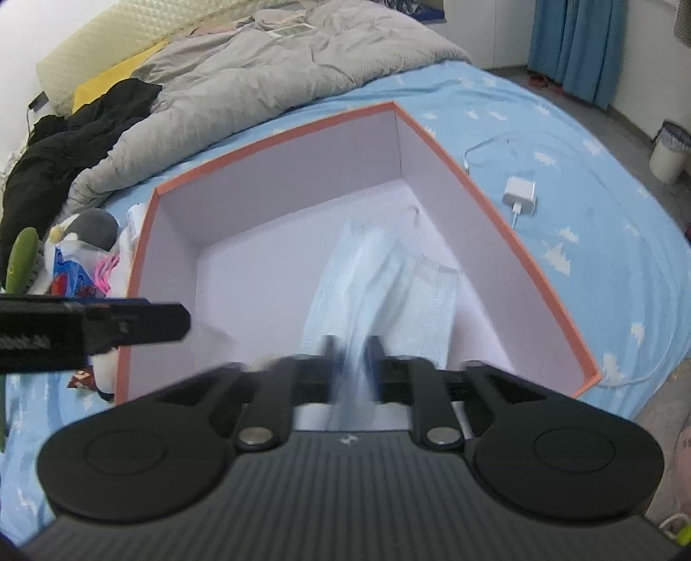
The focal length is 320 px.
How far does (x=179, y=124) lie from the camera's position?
0.505 meters

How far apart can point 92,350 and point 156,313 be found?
53 mm

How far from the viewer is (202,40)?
77.1 cm

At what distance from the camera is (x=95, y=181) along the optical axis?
483 mm

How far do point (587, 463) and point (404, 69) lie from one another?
755mm

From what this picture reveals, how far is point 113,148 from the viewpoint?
0.508 metres

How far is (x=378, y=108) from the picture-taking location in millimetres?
335

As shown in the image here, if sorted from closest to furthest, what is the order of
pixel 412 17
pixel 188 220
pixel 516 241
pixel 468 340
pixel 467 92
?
pixel 516 241
pixel 468 340
pixel 188 220
pixel 467 92
pixel 412 17

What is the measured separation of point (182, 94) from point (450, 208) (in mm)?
591

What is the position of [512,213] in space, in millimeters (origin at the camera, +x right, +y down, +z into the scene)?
(199, -65, 356)

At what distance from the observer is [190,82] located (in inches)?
26.52

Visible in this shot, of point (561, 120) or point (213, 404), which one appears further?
point (561, 120)

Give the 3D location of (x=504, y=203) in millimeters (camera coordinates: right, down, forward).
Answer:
(192, -80, 366)

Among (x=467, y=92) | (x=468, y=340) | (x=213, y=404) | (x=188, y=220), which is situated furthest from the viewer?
(x=467, y=92)

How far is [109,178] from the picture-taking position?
0.494m

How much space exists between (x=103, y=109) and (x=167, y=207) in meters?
0.719

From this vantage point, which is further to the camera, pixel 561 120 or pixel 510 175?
pixel 561 120

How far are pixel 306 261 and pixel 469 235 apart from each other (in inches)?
7.29

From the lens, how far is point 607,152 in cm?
41.6

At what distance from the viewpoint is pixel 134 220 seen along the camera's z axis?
399mm

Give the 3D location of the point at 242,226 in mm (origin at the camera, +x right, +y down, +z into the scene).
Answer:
(-145, -54, 409)

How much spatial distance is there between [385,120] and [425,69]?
0.425 metres

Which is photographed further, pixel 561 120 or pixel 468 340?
pixel 561 120
